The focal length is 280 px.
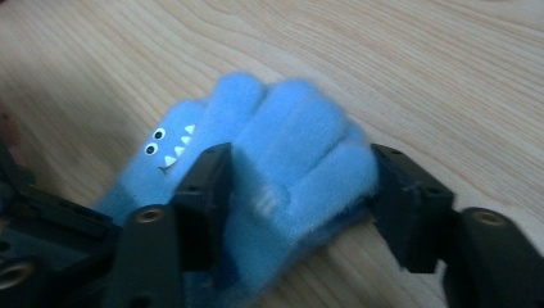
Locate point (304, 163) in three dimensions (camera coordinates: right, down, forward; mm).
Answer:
(10, 3, 84)

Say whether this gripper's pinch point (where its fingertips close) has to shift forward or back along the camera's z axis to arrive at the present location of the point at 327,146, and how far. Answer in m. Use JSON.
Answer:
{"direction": "back", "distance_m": 0.027}

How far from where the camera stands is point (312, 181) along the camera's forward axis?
0.267 feet

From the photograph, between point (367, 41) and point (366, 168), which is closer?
point (366, 168)

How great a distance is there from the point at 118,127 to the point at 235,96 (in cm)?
7.4

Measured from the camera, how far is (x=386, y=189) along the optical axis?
0.078m

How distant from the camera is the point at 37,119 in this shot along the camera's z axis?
14.6 cm

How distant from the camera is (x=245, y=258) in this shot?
7.6cm

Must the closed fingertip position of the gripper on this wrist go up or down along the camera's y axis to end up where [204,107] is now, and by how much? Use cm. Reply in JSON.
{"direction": "up", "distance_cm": 2.4}

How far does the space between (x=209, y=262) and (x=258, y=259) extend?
1.3cm

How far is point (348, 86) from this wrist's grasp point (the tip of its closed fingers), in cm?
4.9

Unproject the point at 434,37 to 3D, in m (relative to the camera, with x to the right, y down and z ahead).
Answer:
(0.078, -0.055, 0.133)

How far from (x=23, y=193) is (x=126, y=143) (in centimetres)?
6.8

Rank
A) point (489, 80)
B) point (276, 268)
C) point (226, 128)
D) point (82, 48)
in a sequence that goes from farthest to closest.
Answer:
point (82, 48) > point (489, 80) > point (226, 128) > point (276, 268)

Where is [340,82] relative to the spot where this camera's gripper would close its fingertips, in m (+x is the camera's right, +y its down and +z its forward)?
(0.023, -0.040, 0.018)

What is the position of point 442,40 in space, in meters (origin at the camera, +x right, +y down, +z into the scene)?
(0.081, -0.054, 0.131)

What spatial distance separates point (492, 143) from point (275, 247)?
98mm

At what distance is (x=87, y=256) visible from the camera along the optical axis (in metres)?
0.068

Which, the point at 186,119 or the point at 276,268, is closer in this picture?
the point at 276,268

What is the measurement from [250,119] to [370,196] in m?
0.047

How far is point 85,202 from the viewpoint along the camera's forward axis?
0.125 metres

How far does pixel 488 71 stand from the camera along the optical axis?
12.2cm

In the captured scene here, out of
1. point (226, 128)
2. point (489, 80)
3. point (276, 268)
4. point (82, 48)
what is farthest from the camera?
point (82, 48)

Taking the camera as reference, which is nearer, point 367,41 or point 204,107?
point 204,107

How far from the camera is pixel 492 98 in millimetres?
117

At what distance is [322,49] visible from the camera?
13.9 cm
